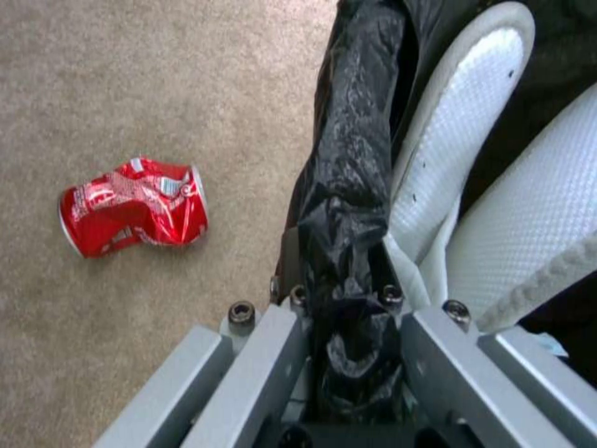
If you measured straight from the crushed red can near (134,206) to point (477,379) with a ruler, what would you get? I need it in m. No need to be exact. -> I get 0.30 m.
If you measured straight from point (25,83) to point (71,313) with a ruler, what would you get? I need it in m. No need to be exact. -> I get 0.22 m.
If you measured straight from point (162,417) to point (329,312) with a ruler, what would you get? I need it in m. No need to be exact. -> I get 0.05 m.
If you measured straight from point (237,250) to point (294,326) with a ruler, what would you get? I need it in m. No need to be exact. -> I get 0.26 m.
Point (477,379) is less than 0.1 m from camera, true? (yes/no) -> yes
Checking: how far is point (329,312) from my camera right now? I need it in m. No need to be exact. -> About 0.09 m from the camera.
